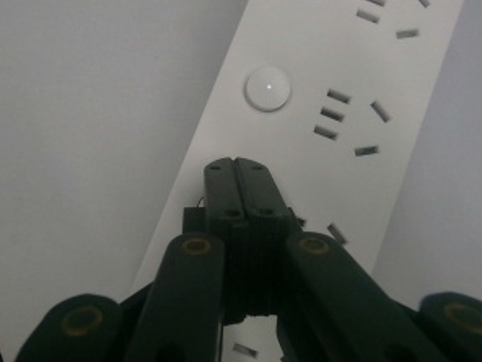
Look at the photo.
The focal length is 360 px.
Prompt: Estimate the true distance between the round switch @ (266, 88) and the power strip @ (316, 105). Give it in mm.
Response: 17 mm.

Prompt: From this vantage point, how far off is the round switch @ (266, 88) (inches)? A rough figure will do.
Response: 4 in.

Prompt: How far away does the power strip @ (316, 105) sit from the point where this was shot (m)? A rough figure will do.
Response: 0.11 m.

